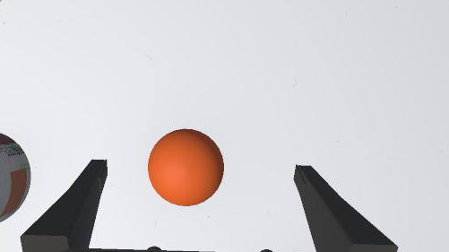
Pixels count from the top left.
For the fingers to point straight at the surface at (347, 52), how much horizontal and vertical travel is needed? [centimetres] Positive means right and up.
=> (+8.7, +3.6)
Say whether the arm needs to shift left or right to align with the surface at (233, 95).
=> right
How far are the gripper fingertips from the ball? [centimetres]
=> 0.7
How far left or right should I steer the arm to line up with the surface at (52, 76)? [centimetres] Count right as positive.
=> -8.6
